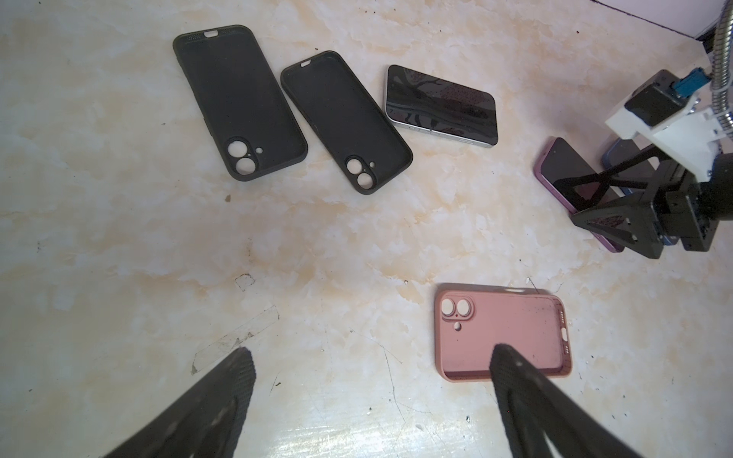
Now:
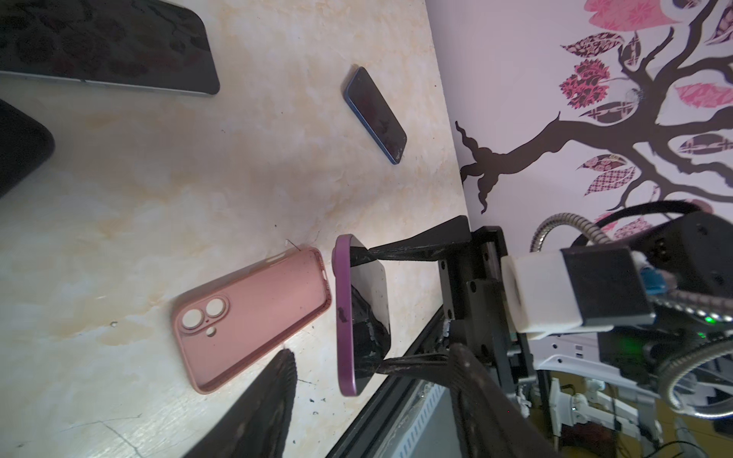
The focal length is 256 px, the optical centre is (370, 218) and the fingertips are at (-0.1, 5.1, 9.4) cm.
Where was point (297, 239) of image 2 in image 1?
[539, 282]
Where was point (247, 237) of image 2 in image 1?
[496, 260]
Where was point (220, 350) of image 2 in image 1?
[460, 348]
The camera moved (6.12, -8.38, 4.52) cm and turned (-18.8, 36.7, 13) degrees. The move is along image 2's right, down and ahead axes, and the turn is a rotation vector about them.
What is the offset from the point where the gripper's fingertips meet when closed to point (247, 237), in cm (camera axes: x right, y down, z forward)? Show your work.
Same point in image 1: (496, 260)
Lens distortion: small
Corrected for the turn = (496, 260) rotated by (18.8, -36.7, -13) degrees = (319, 164)
Parallax in y = 164 - 237 = -73 px
Pixels from centre = 164 - 218 = -54 px
Depth = (focal length · move down - pixels from centre · move ahead) / parallax = (256 · (-8.38) - (-54) · 4.52) / (-73) = (-2145.28 - (-244.08)) / (-73) = -1901.2 / (-73) = 26.0 cm
Right of the camera = (x - centre x) · depth / focal length = (247 - 370) · 26.0 / 256 = -12.5 cm
Down from the camera = (y - centre y) · depth / focal length = (237 - 218) · 26.0 / 256 = 1.9 cm
Offset = (right, down, depth) - fingertips = (-12.5, 1.9, 26.0) - (-0.1, 5.1, 9.4) = (-12.4, -3.2, 16.6) cm
Would the fingertips close on that exact spot? no
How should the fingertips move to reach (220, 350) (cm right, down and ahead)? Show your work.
Same point in image 1: (460, 348)
Lens distortion: small
Corrected for the turn = (460, 348) rotated by (18.8, -36.7, -13) degrees = (305, 248)
Parallax in y = 248 - 350 = -102 px
Pixels from centre = 248 - 218 = 30 px
Depth = (focal length · move down - pixels from centre · move ahead) / parallax = (256 · (-8.38) - 30 · 4.52) / (-102) = (-2145.28 - 135.6) / (-102) = -2280.88 / (-102) = 22.4 cm
Right of the camera ≈ -13.2 cm
Down from the camera ≈ 10.9 cm
Offset = (right, down, depth) - fingertips = (-13.2, 10.9, 22.4) - (-0.1, 5.1, 9.4) = (-13.1, 5.8, 13.0) cm
Would the fingertips close on that exact spot? no
